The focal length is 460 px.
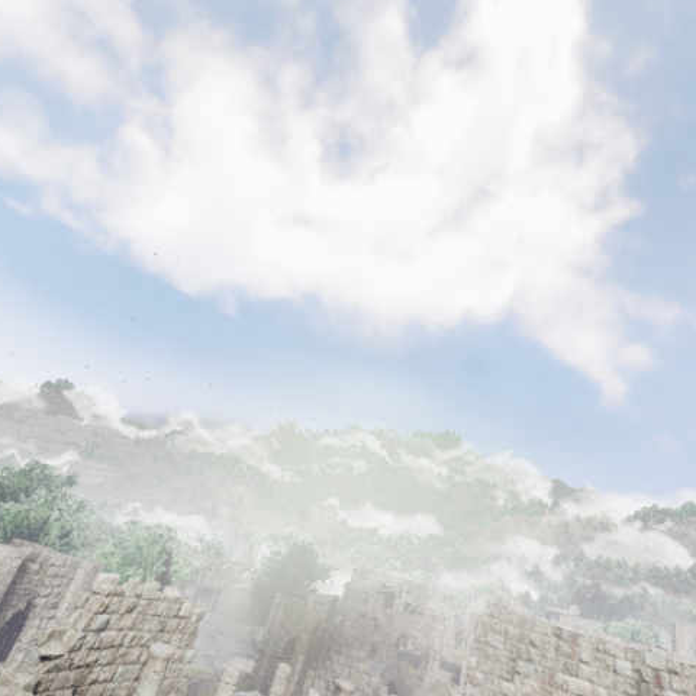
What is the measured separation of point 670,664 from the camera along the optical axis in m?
12.3

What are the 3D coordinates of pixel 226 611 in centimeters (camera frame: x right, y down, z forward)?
(-1839, 4128, 7211)

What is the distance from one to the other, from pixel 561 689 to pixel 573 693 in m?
0.31

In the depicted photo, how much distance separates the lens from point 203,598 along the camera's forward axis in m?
75.2

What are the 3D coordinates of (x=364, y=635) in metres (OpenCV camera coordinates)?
(1.36, 20.75, 32.51)

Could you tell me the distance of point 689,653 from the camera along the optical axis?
2647 inches

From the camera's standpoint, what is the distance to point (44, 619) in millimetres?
23818

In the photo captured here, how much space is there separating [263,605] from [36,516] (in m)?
51.3

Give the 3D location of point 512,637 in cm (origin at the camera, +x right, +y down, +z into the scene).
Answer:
(504, 881, 1347)

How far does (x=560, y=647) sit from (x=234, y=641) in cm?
5820

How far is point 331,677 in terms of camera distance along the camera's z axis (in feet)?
76.1

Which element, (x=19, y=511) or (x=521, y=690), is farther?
(x=19, y=511)

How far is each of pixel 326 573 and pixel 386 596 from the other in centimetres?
997

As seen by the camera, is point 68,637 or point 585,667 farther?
point 585,667

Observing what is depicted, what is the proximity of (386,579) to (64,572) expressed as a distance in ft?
187

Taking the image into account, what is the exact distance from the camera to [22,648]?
22.9m

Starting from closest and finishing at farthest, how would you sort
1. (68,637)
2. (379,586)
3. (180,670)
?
(68,637), (180,670), (379,586)

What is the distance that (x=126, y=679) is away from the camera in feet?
43.5

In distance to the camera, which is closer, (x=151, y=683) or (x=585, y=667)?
(x=151, y=683)

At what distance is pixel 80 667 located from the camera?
39.1ft

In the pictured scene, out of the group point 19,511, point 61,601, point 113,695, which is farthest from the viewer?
point 19,511

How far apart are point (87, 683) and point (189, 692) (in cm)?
1981

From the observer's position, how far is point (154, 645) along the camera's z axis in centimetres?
1099
